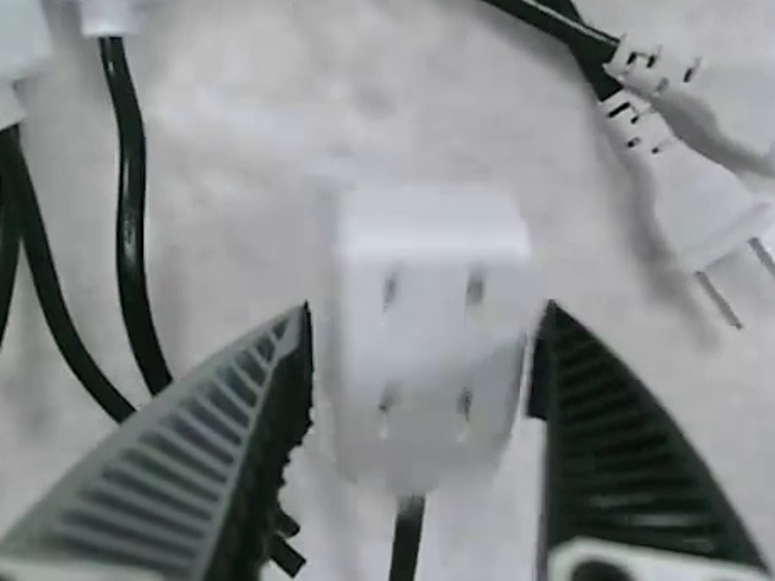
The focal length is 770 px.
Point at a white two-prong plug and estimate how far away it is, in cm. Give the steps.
Location: (750, 114)
Opposite edges: (744, 164), (752, 61)
Apparent size = √((752 − 744)² + (164 − 61)²) = 103 px
Real size ≈ 1.9 cm
Distance = focal length × real size / apparent size = 770 × 1.9 / 103 = 14.2 cm
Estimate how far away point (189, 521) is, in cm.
8.7
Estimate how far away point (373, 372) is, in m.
0.119
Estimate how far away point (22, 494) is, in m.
0.179
